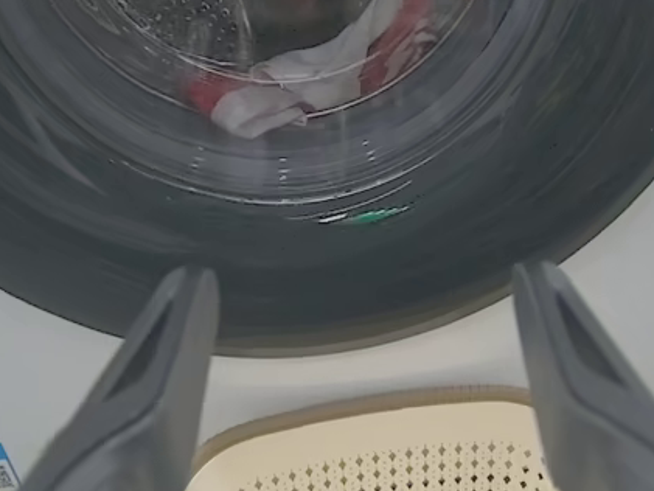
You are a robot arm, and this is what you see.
What's the distance from my viewpoint to point (452,86) in centimeters?

41.4 cm

What's the distance from my viewpoint to point (339,205) in centimeters?

41.9 cm

What's the distance from my viewpoint to point (605,414) in centimeters?

7.4 cm

What's the distance from my viewpoint to point (536,5) in centimeters?

37.9 cm

What's the distance from my viewpoint to point (255,449) in centimeters?

50.8 cm

What's the distance from my viewpoint to point (359,174) in centimeters?

43.2 cm

Checking: how far is point (20,47) from my camera right now in centimeters?

37.3 cm

